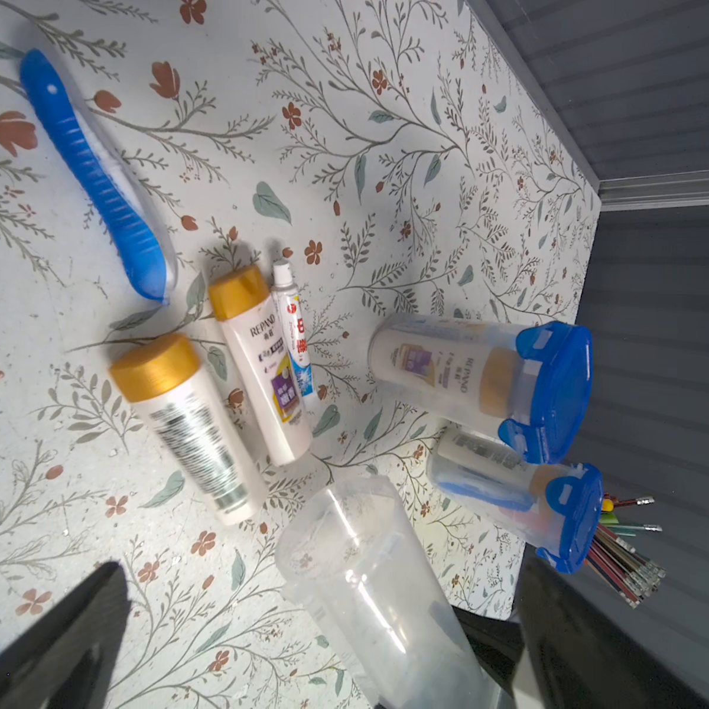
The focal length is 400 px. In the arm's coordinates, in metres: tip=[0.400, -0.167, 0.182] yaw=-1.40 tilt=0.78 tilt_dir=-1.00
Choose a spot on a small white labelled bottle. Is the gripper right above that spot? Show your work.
Small white labelled bottle: pixel (162, 375)
Spot straight below the gripper: (113, 410)
Offset right in the image ≈ 0.012 m
Offset up in the image ≈ 0.023 m
Image right, in the arm's axes = (cos(yaw), sin(yaw)) = (cos(-1.40), sin(-1.40)) = (0.170, -0.985)
Image up, in the arm's axes = (-sin(yaw), cos(yaw)) = (0.985, 0.170)
Move = offset right · image right + offset up · image up = 0.012 · (0.170, -0.985) + 0.023 · (0.985, 0.170) = (0.025, -0.008) m
Goal = tip + move = (0.400, -0.167) + (0.025, -0.008) = (0.425, -0.175) m
Length of the move = √(0.025² + (-0.008)²) = 0.026 m
Lined up (within 0.02 m)? 0.026 ≥ 0.02, so no
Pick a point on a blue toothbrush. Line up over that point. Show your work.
Blue toothbrush: pixel (138, 232)
Spot straight below the gripper: (113, 410)
Offset right in the image ≈ 0.013 m
Offset up in the image ≈ 0.085 m
Image right, in the arm's axes = (cos(yaw), sin(yaw)) = (cos(-1.40), sin(-1.40)) = (0.170, -0.985)
Image up, in the arm's axes = (-sin(yaw), cos(yaw)) = (0.985, 0.170)
Move = offset right · image right + offset up · image up = 0.013 · (0.170, -0.985) + 0.085 · (0.985, 0.170) = (0.086, 0.002) m
Goal = tip + move = (0.400, -0.167) + (0.086, 0.002) = (0.486, -0.165) m
Length of the move = √(0.086² + 0.002²) = 0.086 m
Lined up before moving (within 0.02 m)? 0.086 ≥ 0.02, so no
